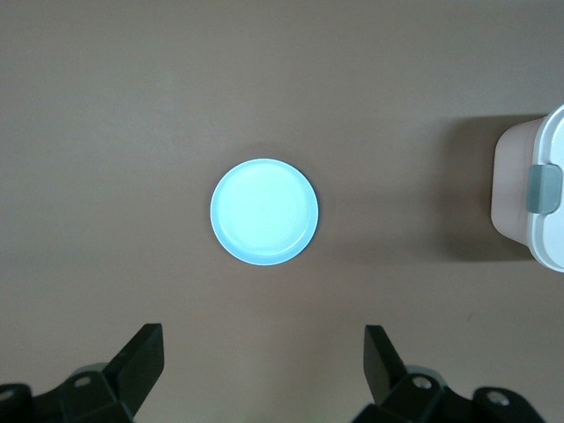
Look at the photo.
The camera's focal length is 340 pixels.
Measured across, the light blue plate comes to 18 cm.
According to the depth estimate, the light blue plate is 60 cm from the camera.
